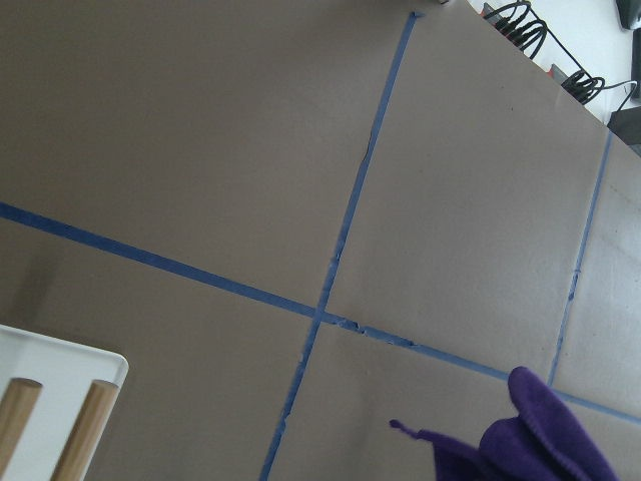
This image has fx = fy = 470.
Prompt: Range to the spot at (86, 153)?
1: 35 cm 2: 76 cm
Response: 1

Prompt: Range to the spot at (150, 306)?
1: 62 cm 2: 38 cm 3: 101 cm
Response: 2

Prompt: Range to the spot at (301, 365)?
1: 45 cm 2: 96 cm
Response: 1

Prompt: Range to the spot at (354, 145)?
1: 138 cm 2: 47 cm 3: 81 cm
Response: 2

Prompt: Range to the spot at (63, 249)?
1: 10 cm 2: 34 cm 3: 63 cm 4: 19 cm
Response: 2

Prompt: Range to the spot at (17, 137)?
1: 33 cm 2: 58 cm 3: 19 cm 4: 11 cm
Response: 1

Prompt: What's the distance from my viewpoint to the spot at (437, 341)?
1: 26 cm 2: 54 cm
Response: 2

